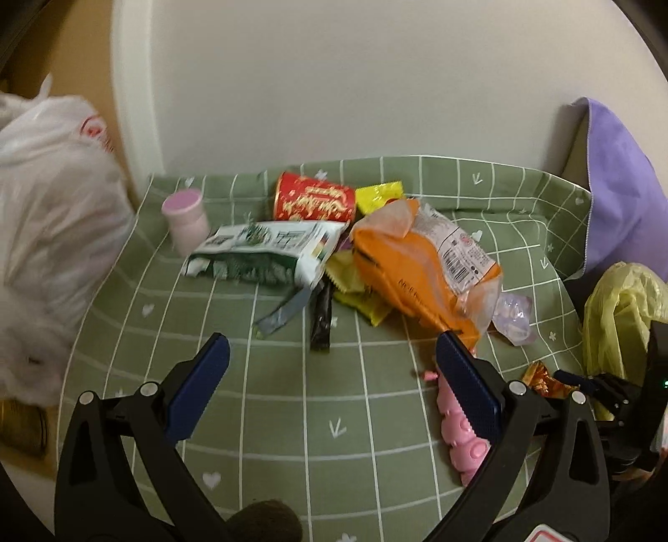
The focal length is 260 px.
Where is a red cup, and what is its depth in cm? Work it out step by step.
Pixel: (313, 200)
Edge pixels: (274, 195), (355, 199)
Size in pixels = √((355 - 274)² + (199 - 195)²) = 81 px
Actual size ≈ 8.3 cm
Distance from the camera = focal length · actual size / size in pixels = 260 · 8.3 / 81 = 26.6 cm
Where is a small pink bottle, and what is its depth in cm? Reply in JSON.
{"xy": [188, 221], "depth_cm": 24.2}
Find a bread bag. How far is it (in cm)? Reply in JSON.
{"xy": [418, 267], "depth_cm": 19.2}
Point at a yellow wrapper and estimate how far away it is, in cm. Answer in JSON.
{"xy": [380, 194], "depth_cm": 28.1}
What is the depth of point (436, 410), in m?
0.179
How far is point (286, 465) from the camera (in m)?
0.142
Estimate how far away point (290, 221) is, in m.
0.230
